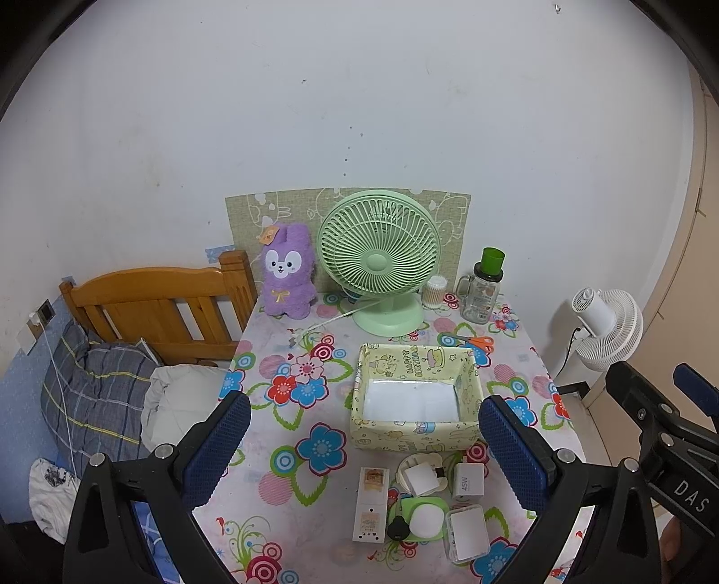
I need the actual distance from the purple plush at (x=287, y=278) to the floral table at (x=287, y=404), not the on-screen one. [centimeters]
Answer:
28.4 centimeters
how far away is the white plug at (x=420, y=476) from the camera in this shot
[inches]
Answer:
13.8 inches
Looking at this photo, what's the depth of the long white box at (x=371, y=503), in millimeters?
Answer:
330 millimeters
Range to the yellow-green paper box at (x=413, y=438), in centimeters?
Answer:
36.9 centimeters
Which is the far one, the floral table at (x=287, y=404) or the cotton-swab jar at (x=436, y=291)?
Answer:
the cotton-swab jar
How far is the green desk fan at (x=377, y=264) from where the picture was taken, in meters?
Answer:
0.461 meters
